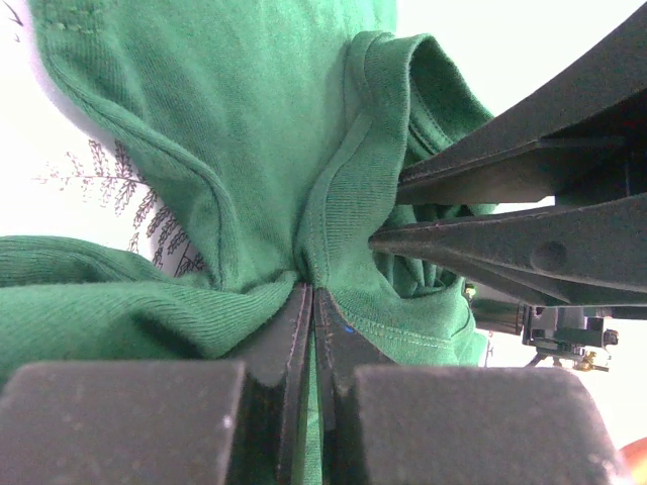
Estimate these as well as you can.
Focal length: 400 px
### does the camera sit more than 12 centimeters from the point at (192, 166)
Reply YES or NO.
NO.

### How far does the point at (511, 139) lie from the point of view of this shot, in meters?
0.122 meters.

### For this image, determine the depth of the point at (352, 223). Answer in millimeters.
147 millimeters.

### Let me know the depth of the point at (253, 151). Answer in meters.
0.121 meters.

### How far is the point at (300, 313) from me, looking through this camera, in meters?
0.110 meters.

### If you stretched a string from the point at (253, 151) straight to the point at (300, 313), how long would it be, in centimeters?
5.1 centimeters.

